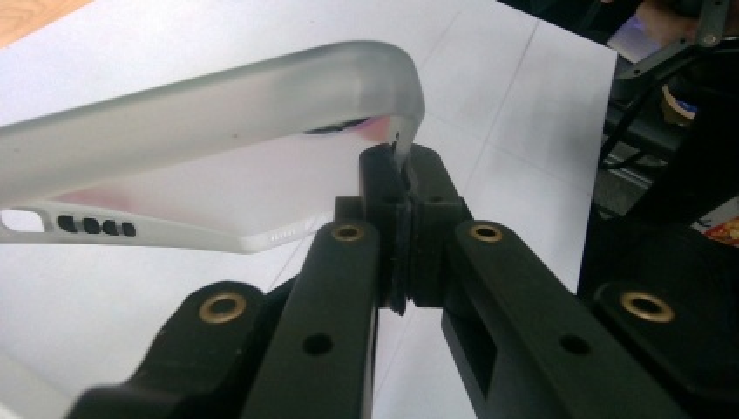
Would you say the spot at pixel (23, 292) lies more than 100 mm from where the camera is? Yep
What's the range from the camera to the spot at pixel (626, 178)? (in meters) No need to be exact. 1.38 m, roughly.
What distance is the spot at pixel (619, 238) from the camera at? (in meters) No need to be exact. Maybe 0.36 m.
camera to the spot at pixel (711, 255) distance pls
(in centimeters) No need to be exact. 34 cm or so.
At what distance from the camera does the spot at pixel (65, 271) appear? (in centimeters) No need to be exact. Looks like 23 cm.
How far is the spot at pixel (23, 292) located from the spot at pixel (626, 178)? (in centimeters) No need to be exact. roughly 164 cm
